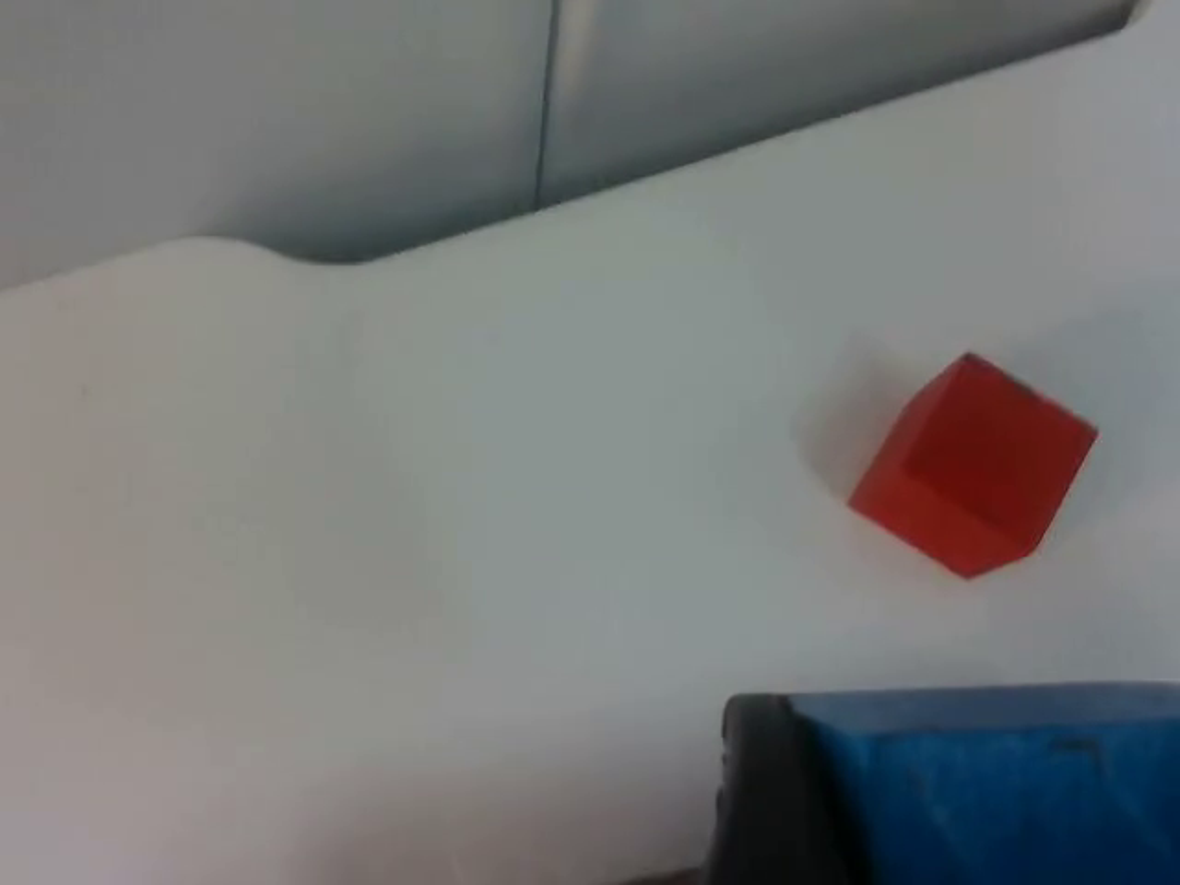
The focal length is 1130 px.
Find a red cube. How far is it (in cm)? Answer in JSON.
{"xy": [972, 471], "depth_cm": 34.8}
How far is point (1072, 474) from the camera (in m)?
0.351
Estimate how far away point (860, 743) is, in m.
0.092
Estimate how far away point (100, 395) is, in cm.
37.5
